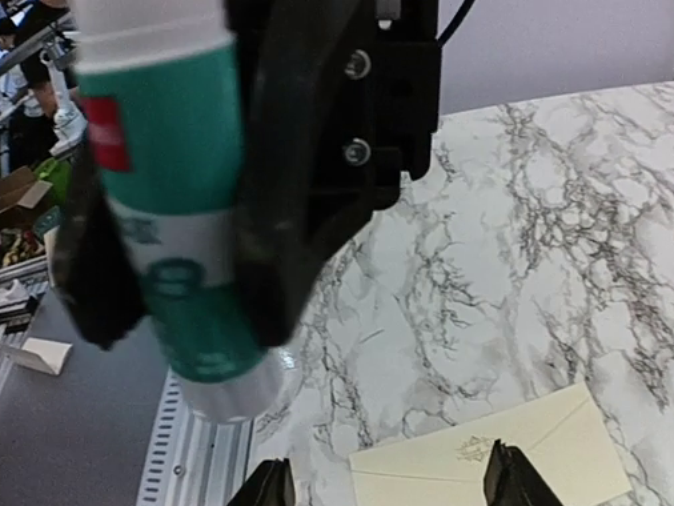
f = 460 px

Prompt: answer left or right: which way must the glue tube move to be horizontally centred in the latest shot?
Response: right

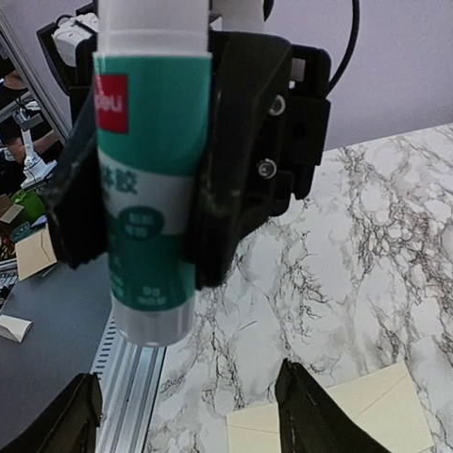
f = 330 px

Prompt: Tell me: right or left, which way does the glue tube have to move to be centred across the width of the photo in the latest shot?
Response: right

